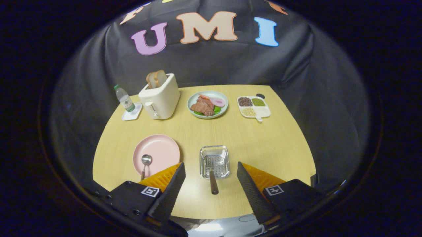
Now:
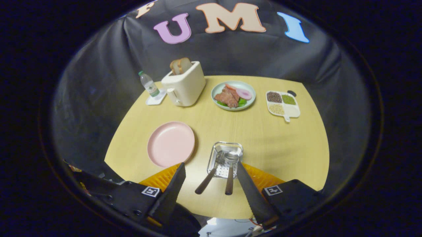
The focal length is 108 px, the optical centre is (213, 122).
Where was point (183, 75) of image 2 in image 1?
[160, 88]
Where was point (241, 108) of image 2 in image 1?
[216, 115]
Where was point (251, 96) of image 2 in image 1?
[224, 104]
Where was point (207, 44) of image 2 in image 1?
[180, 55]
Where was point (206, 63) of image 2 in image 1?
[179, 75]
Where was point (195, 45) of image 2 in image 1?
[168, 56]
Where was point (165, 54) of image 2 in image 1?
[138, 66]
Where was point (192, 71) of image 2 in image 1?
[168, 84]
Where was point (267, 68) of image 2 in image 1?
[236, 76]
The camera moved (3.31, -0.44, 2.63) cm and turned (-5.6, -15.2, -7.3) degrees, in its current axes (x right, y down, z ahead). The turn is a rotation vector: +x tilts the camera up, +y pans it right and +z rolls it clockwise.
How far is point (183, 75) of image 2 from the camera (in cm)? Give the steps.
Same point in image 1: (160, 88)
Lens distortion: too large to triangulate
Depth ≈ 38.3 cm
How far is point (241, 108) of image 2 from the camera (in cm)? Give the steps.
Same point in image 1: (216, 115)
Lens distortion: small
With the camera's turn undone = (216, 115) rotated by (5.6, 15.2, 7.3) degrees = (247, 106)
Disparity in x = 247 - 241 = 6 px, too small to triangulate
Depth ≈ 41.7 cm
